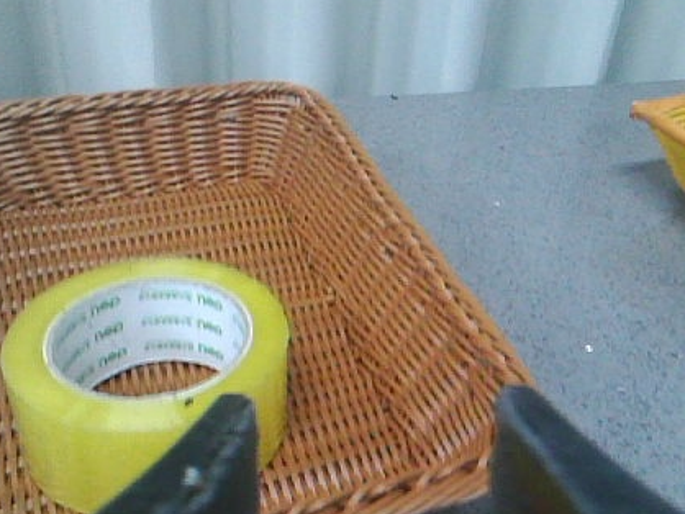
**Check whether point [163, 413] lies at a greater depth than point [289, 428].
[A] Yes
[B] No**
B

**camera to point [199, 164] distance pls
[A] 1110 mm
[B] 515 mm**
B

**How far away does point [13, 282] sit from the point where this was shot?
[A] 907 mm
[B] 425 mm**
B

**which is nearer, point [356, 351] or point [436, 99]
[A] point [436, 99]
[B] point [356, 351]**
B

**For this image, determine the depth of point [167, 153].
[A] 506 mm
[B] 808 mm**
A

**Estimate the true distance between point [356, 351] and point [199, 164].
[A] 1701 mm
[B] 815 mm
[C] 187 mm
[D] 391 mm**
C

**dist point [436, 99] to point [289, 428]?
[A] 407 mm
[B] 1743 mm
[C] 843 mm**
A

